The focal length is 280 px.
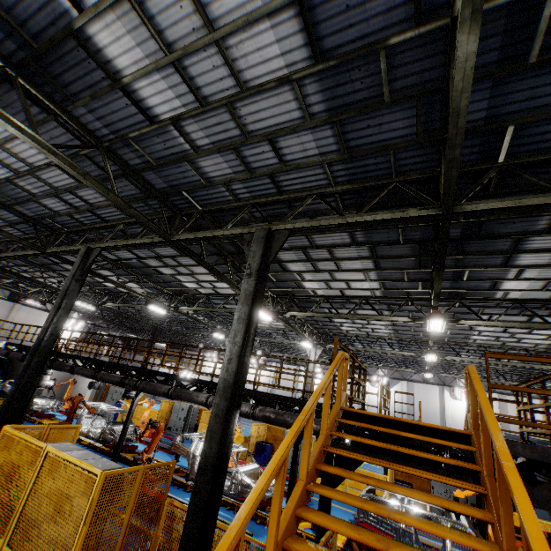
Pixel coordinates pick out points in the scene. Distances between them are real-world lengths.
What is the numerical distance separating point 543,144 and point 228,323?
22.0 m

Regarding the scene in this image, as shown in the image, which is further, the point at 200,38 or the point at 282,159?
the point at 282,159

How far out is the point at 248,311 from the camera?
20.7 feet

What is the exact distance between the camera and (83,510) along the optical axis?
5.24 metres

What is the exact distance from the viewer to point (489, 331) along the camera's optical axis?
14.7m

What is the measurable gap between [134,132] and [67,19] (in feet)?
6.86

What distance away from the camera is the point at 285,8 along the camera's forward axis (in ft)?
13.2

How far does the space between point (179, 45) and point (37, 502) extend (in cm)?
913

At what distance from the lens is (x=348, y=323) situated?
17979mm

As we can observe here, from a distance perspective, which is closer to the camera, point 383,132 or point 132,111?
point 383,132

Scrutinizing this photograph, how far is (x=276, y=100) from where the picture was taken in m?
5.28

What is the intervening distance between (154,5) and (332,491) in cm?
729

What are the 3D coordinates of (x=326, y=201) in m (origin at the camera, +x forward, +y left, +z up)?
(6.94, -1.26, 1.82)

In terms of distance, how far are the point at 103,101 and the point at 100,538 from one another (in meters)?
8.70

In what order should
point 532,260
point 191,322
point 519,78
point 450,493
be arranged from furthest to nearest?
point 191,322 > point 450,493 > point 532,260 > point 519,78

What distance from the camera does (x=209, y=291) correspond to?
17.3m

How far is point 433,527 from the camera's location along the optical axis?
298 centimetres

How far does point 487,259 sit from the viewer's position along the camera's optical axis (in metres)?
8.77

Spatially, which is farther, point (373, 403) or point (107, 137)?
point (373, 403)

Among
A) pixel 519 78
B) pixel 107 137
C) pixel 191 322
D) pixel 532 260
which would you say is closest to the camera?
pixel 519 78

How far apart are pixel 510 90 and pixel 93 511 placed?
33.4ft

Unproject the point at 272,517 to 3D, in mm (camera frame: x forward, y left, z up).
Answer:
(2907, 26, -2507)

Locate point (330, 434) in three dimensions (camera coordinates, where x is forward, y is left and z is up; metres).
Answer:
(4.53, -0.88, -2.56)
